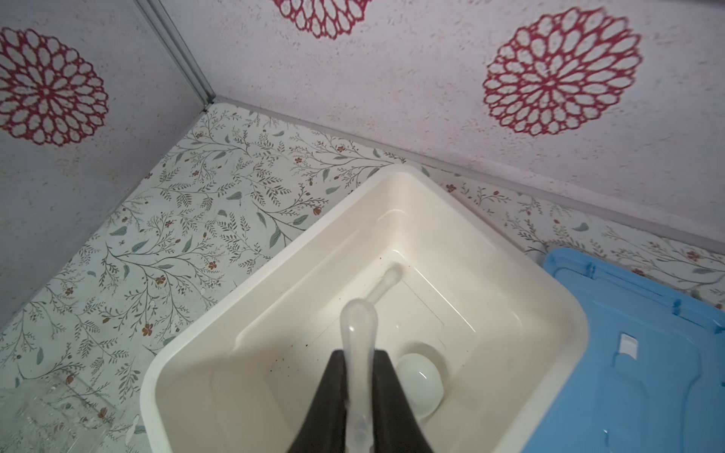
**I need to know: is the point at (343, 392) over 10 cm from the camera?**
Nope

**What's the depth of the point at (511, 31) in this frame?**
The point at (511, 31) has a depth from the camera of 32.3 cm.

**Tell me which of the point at (99, 38) and the point at (589, 153) is more distant from the lens.**
Of the pair the point at (99, 38) and the point at (589, 153), the one farther out is the point at (99, 38).

**farther from camera: the point at (300, 118) or the point at (404, 86)?**
Between the point at (300, 118) and the point at (404, 86), the more distant from the lens is the point at (300, 118).

**What's the distance from my viewpoint to the point at (636, 228)?**
From the look of it, the point at (636, 228) is 42.5 cm from the camera.

